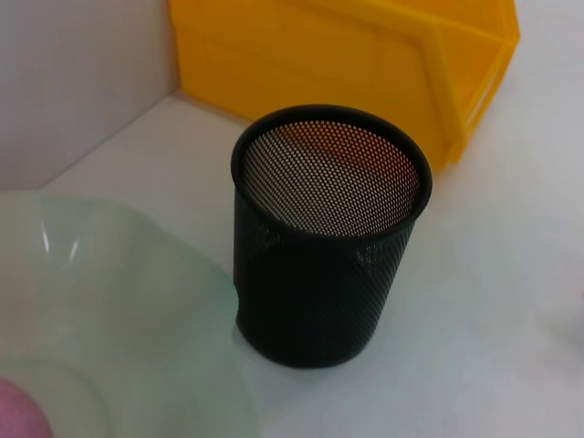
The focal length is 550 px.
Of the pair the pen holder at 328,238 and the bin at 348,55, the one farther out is the bin.
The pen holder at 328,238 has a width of 0.075 m.
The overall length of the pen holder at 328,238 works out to 0.125 m.
